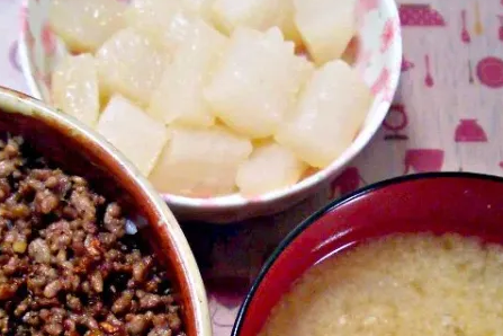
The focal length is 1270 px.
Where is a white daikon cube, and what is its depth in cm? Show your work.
Location: (256, 81)
Edge pixels: (234, 129), (279, 32)
Span in pixels = sqrt((279 - 234)^2 + (129 - 32)^2) = 107 px
Actual span ≈ 2.9 cm
Distance from the camera = focal length * actual span / span in pixels = 1270 * 2.9 / 107 = 34.4 cm
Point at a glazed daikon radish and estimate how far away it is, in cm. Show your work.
Location: (187, 73)
Edge pixels: (177, 124), (198, 18)
Span in pixels = sqrt((198 - 177)^2 + (124 - 18)^2) = 108 px
Actual span ≈ 3.0 cm
Distance from the camera = focal length * actual span / span in pixels = 1270 * 3.0 / 108 = 35.3 cm
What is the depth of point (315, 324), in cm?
32.5
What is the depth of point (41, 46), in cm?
35.9
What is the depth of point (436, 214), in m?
0.329
